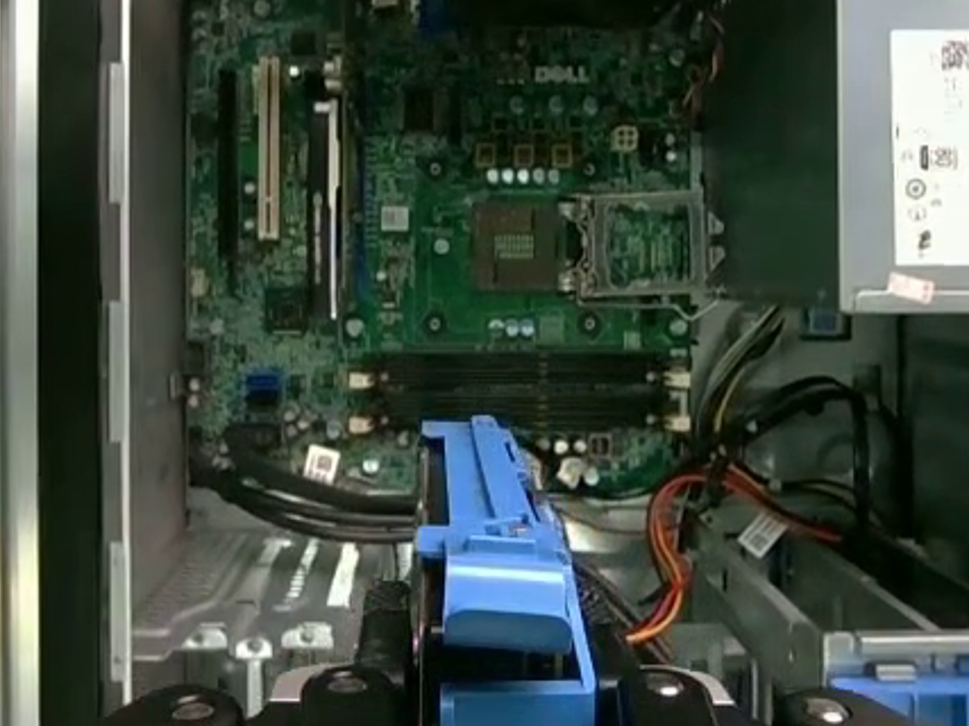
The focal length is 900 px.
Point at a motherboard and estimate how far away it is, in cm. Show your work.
Position in the image: (448, 221)
Opposite edges: (189, 222), (709, 238)
Span in the image = √((709 − 189)² + (238 − 222)²) = 520 px
True span ≈ 24.5 cm
Distance from the camera = focal length × true span / span in the image = 900 × 24.5 / 520 = 42.4 cm
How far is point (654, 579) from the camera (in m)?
0.43
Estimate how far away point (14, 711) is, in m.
0.45
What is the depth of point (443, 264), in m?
0.43
